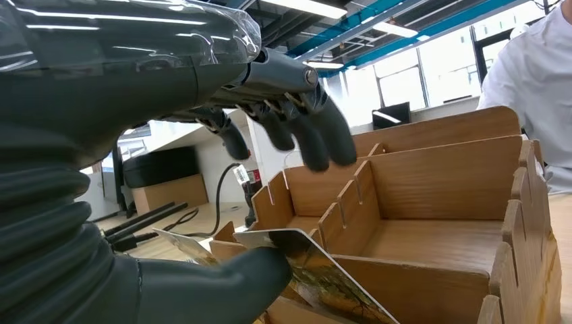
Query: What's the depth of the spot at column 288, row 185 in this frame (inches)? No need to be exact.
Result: 12 inches
